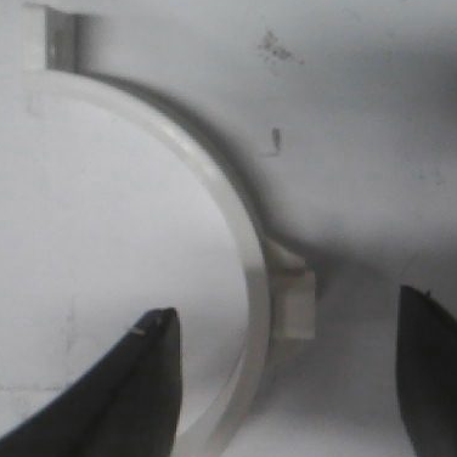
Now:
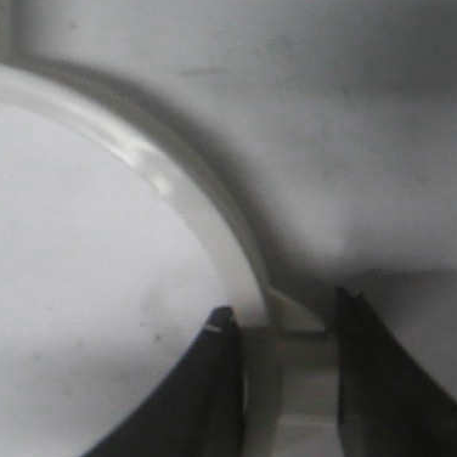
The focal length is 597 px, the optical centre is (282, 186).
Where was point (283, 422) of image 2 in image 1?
moved
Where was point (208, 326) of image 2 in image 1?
on the gripper
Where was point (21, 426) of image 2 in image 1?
out of view
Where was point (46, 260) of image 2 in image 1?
out of view
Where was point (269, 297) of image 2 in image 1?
moved
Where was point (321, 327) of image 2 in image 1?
on the gripper
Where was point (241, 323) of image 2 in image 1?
on the gripper
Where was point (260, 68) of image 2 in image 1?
out of view
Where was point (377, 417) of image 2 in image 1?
on the gripper
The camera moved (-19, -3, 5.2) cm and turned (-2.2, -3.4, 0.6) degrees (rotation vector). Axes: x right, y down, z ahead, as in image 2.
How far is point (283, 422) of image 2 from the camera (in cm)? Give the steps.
Match in image 1: it moved, so can't triangulate
Estimated depth ≈ 11.3 cm
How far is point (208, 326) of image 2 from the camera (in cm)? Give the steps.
Match in image 1: it moves with the camera, so can't triangulate
Estimated depth ≈ 10.3 cm
